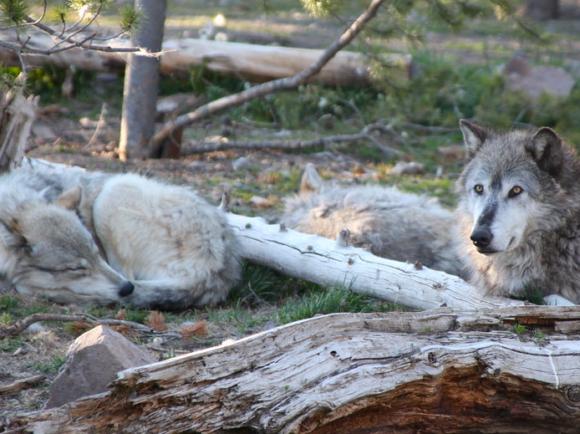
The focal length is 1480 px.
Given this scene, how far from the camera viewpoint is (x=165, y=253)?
1289 centimetres

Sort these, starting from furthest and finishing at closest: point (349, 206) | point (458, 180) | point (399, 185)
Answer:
point (399, 185) > point (349, 206) > point (458, 180)

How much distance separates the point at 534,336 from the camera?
813 centimetres

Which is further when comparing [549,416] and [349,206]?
[349,206]

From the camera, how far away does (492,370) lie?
7.49 metres

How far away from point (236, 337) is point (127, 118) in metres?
8.78

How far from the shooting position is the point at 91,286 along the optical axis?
1210 centimetres

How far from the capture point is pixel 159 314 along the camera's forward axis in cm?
1143

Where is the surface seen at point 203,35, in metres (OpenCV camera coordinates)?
(-1.49, -3.12, 25.46)

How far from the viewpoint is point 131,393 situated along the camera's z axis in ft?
22.3

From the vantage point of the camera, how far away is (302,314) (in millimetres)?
10474

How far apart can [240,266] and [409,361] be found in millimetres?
5624

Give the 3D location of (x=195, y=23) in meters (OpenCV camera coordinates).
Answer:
(-1.93, -3.93, 30.12)

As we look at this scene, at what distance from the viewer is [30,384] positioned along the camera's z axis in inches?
343

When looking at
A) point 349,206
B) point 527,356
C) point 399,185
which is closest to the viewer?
point 527,356

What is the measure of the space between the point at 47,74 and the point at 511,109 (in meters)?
7.23

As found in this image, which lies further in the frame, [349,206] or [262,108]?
[262,108]

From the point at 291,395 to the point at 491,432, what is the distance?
4.90ft

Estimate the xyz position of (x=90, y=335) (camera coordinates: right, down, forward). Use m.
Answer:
(-1.06, 0.63, 7.84)

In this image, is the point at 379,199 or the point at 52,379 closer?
the point at 52,379

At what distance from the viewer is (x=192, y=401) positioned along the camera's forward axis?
6.89 metres

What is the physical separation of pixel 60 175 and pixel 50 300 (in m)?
2.48

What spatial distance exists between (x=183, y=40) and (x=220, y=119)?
1560mm
